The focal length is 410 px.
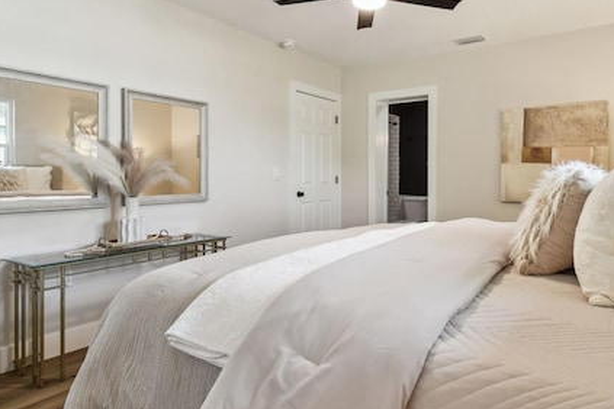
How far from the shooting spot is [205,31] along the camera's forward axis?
11.6ft

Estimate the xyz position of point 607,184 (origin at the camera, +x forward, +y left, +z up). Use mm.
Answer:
(1096, -883, 56)

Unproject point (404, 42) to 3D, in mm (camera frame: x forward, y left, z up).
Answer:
(3885, -971, 1605)

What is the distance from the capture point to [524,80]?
3620 millimetres

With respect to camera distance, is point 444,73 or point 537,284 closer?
point 537,284

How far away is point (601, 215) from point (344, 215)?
3.98 metres

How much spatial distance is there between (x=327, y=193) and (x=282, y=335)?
3.84 meters

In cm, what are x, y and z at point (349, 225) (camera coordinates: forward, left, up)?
(503, -54, -25)

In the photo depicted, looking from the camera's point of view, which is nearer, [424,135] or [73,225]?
[73,225]

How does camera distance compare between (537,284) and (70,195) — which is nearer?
(537,284)

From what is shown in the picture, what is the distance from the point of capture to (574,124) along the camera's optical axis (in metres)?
3.35

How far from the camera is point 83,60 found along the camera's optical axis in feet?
9.49

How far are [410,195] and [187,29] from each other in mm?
4540

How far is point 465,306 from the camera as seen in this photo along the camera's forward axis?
1.07 meters

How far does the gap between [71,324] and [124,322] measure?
177 centimetres

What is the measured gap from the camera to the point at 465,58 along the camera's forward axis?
3981mm

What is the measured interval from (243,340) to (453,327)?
0.52 meters

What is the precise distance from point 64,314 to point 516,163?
367 centimetres

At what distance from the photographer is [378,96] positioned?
4.63m

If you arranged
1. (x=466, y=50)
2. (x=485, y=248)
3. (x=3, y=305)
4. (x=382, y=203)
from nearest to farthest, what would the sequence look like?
(x=485, y=248)
(x=3, y=305)
(x=466, y=50)
(x=382, y=203)

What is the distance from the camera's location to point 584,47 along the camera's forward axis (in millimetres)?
3270

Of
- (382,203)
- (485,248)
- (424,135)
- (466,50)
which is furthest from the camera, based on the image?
(424,135)

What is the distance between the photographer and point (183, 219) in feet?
11.4
